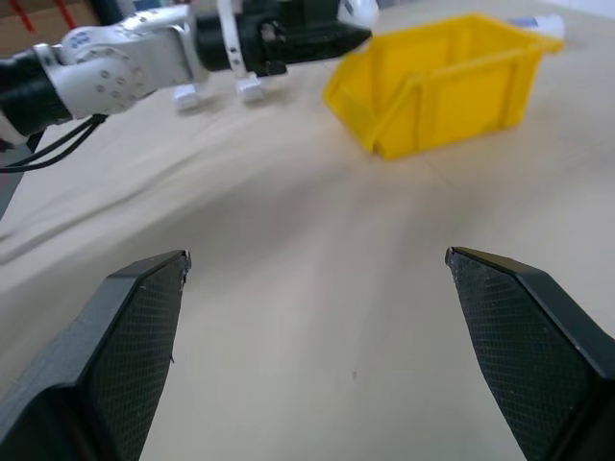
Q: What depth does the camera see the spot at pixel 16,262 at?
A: 33.1 centimetres
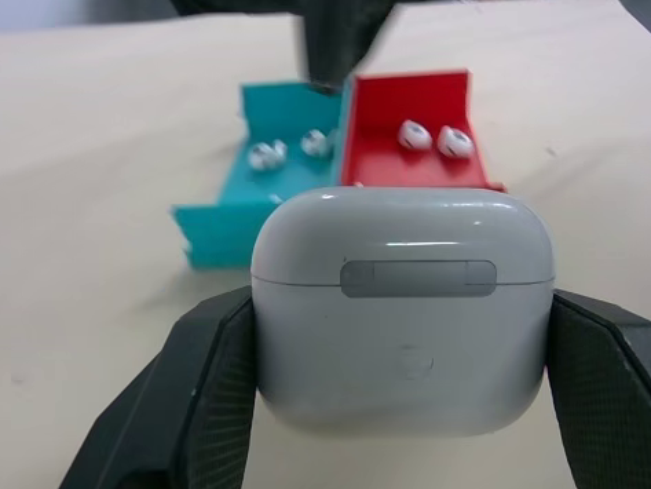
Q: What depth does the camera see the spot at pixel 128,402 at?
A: 6.8 centimetres
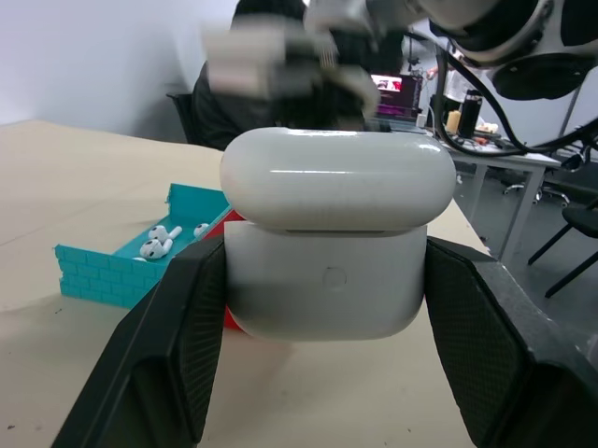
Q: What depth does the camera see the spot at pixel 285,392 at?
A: 20.1 centimetres
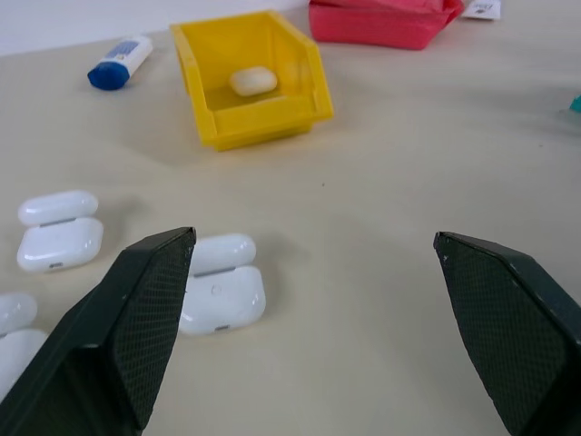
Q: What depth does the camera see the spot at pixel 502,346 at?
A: 7.1 centimetres
